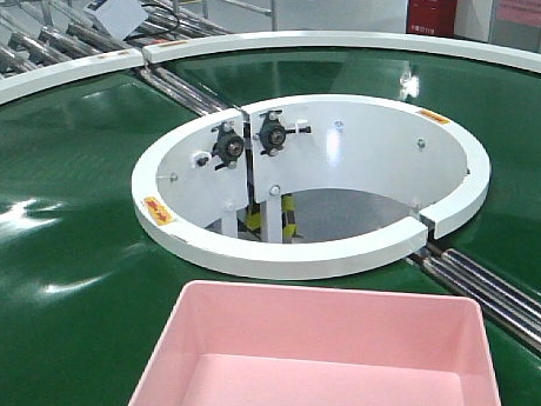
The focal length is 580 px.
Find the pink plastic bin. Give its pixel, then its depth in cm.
(225, 350), 67.8 cm
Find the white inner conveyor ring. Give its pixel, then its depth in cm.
(281, 186), 136.1 cm
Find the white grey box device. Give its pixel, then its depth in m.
(118, 10), 1.991 m
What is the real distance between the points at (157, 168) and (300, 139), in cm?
39.6
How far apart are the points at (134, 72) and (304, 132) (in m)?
0.604
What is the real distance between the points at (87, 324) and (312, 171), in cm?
71.7
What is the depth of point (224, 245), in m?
0.815
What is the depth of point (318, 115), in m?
1.309
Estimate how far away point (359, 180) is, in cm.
137.4
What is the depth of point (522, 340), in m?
0.724
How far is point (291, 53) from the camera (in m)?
1.778
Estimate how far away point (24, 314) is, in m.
0.755
